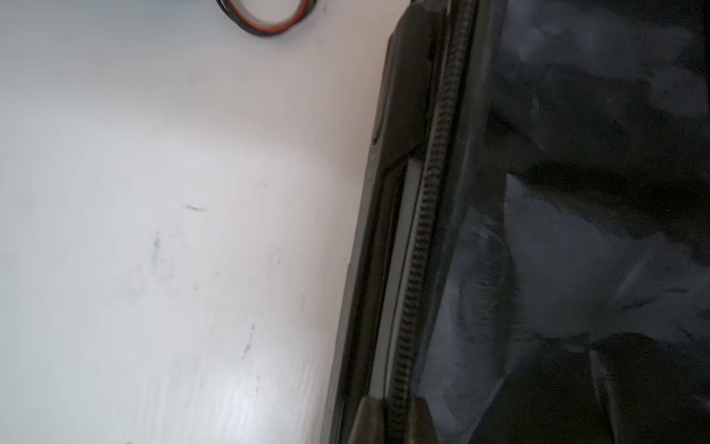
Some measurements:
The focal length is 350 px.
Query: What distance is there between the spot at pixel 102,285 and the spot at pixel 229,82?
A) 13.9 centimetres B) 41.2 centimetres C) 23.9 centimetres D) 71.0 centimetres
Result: A
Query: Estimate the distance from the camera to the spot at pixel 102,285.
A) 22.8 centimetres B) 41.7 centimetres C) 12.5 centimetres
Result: A
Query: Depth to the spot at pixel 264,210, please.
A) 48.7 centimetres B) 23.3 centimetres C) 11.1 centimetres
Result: B
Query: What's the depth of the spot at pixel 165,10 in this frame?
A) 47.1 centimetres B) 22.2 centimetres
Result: B
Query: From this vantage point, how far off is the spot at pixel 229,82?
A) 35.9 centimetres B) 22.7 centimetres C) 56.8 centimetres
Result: B
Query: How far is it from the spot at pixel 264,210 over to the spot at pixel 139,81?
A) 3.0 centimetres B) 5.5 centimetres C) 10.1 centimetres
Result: C
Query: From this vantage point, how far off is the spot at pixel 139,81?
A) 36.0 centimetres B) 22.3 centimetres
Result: B
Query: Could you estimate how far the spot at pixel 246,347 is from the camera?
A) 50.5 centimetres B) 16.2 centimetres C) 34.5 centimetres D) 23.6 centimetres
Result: D
